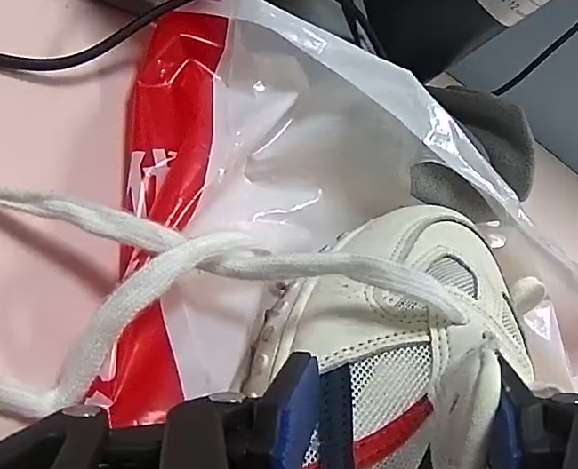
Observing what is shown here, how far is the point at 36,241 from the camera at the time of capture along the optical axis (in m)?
0.173

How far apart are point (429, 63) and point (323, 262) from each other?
178 mm

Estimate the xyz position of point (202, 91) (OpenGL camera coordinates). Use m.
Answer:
(-0.029, 0.047, -0.216)

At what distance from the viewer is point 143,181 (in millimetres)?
198

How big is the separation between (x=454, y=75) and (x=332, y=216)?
237mm

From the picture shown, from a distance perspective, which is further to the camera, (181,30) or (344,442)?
(181,30)

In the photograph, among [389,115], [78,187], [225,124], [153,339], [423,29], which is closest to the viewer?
[153,339]

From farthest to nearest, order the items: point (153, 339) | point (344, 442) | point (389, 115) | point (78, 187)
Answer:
point (389, 115), point (78, 187), point (153, 339), point (344, 442)

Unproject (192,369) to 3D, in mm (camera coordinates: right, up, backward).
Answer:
(-26, -36, -174)

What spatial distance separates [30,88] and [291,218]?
101 millimetres

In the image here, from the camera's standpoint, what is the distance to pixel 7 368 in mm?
151

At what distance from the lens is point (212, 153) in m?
0.200

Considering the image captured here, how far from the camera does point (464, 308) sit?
0.171 meters

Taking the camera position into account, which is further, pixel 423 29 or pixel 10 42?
pixel 423 29

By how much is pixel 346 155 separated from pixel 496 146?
98 millimetres

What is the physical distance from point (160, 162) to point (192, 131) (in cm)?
1.3

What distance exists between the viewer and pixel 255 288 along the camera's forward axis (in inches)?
7.92

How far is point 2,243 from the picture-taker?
0.543 ft

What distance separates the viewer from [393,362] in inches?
6.27

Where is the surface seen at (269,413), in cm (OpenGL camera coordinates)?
(-0.3, -2.8, -10.3)

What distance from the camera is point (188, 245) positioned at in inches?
6.64

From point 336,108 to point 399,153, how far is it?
0.106 ft

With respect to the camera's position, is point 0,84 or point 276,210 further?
point 276,210
